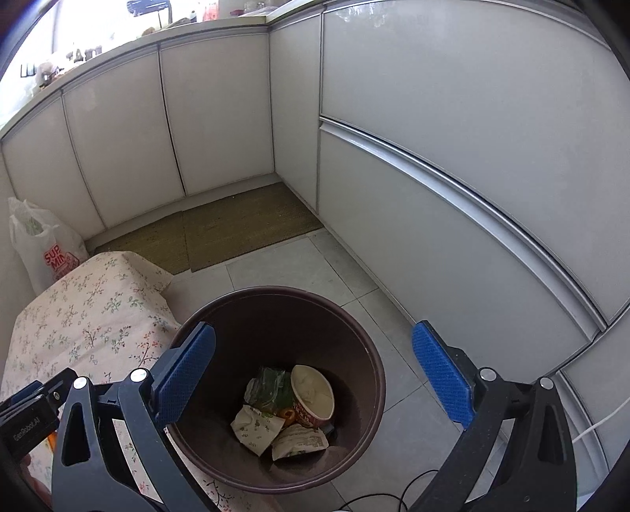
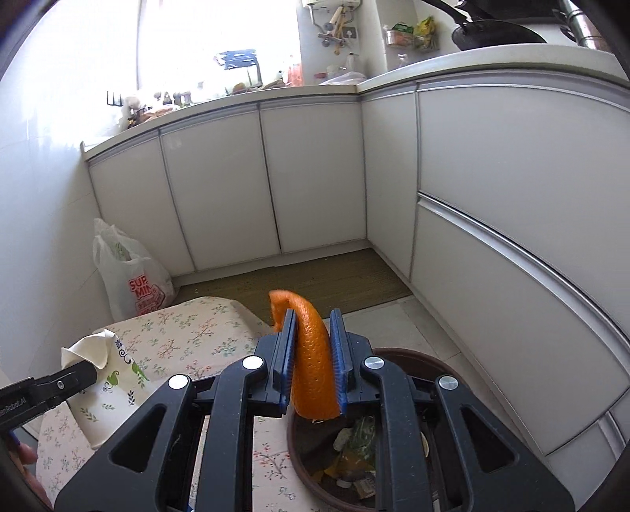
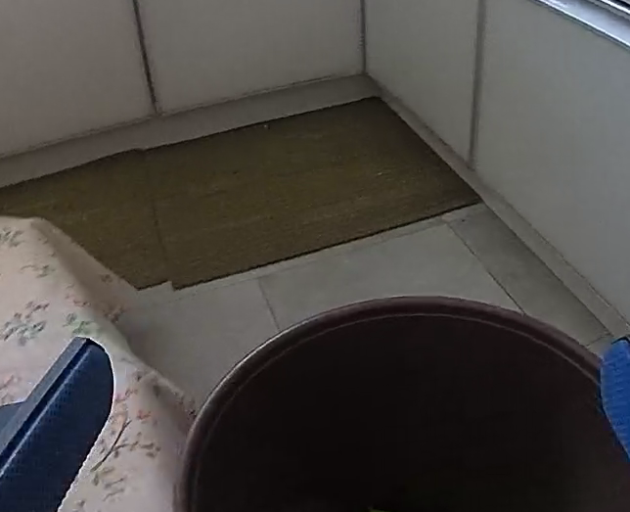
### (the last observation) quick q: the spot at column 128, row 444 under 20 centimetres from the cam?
nope

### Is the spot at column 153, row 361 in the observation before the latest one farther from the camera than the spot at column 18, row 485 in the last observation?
yep

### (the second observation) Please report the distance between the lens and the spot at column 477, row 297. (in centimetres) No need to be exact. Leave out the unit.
47

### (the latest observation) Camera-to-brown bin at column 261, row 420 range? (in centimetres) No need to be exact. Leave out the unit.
37

